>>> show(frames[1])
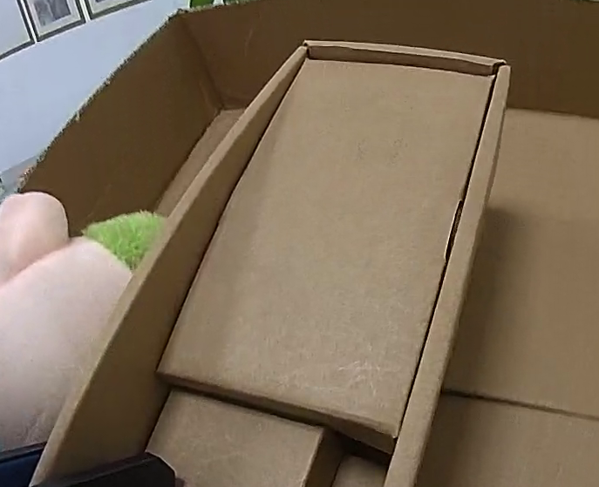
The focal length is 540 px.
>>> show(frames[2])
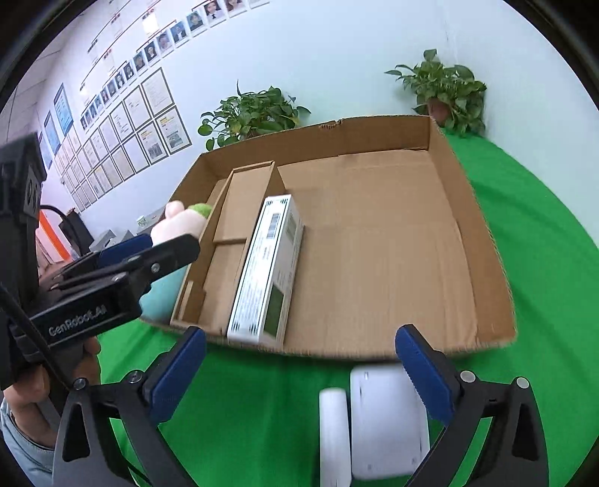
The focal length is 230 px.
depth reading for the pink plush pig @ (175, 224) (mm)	278
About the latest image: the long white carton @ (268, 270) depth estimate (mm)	221
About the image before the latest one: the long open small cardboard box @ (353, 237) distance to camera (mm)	149
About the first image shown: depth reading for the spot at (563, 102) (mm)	257
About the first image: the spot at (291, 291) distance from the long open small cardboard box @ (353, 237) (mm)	23
